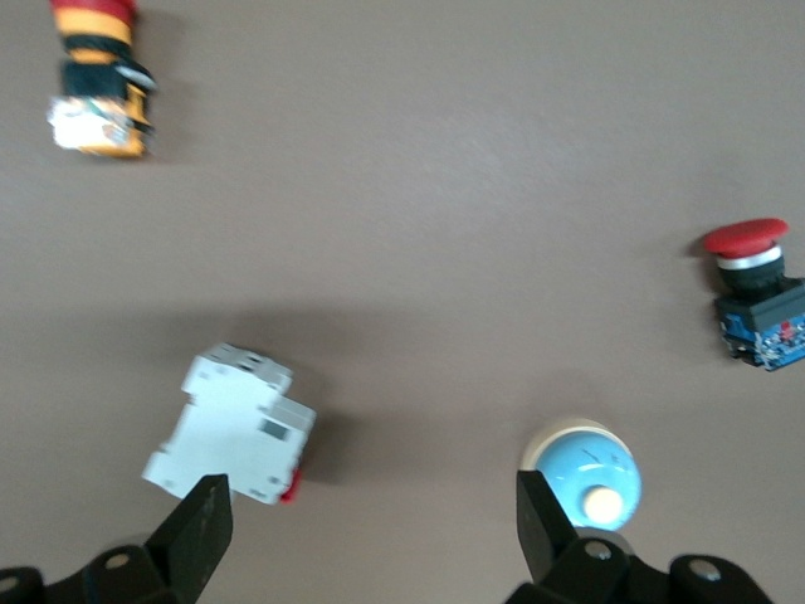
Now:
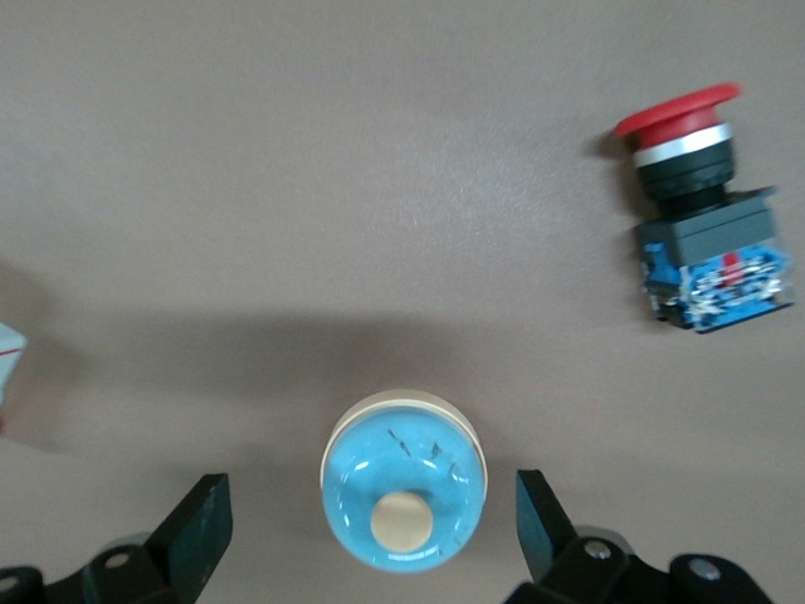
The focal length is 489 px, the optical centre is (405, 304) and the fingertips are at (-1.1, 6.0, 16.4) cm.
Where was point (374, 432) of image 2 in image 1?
[573, 450]
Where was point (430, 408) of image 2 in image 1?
[599, 431]
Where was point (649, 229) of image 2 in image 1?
[730, 306]
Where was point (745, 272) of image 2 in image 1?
[795, 332]
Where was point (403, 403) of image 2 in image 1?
[582, 429]
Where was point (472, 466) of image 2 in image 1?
[634, 467]
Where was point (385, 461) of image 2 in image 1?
[586, 468]
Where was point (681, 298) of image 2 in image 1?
[755, 350]
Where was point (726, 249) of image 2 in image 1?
[783, 320]
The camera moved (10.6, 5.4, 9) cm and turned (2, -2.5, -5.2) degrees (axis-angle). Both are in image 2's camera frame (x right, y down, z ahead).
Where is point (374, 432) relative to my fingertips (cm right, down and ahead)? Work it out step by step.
Match in image 1: (573, 450)
Lens distortion: small
With the camera's turn undone = (573, 450) rotated by (-2, 2.5, 5.2) degrees = (584, 487)
Disparity in x = 584 - 374 = 210 px
Pixels from centre = 584 - 405 = 179 px
Depth = (focal length * move right - pixels from centre * move ahead) / disparity = (489 * 10.6 - 179 * 9) / 210 = (5183.4 - 1611) / 210 = 3572.4 / 210 = 17.0 cm
Right of the camera = (x - centre x) * depth / focal length = (374 - 405) * 17.0 / 489 = -1.1 cm
Down from the camera = (y - centre y) * depth / focal length = (432 - 304) * 17.0 / 489 = 4.4 cm
From the fingertips = (right, down, depth) - fingertips = (-1.1, 4.4, 17.0) - (-1.1, 6.0, 16.4) = (0.0, -1.6, 0.6) cm
Between the fingers? maybe
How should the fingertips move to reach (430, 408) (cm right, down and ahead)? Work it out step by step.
Match in image 1: (599, 431)
Lens distortion: small
With the camera's turn undone = (599, 431) rotated by (-2, 2.5, 5.2) degrees = (613, 470)
Disparity in x = 613 - 430 = 183 px
Pixels from centre = 613 - 405 = 208 px
Depth = (focal length * move right - pixels from centre * move ahead) / disparity = (489 * 10.6 - 208 * 9) / 183 = (5183.4 - 1872) / 183 = 3311.4 / 183 = 18.1 cm
Right of the camera = (x - centre x) * depth / focal length = (430 - 405) * 18.1 / 489 = 0.9 cm
Down from the camera = (y - centre y) * depth / focal length = (408 - 304) * 18.1 / 489 = 3.8 cm
From the fingertips = (right, down, depth) - fingertips = (0.9, 3.8, 18.1) - (-1.1, 6.0, 16.4) = (2.0, -2.2, 1.7) cm
Between the fingers? no
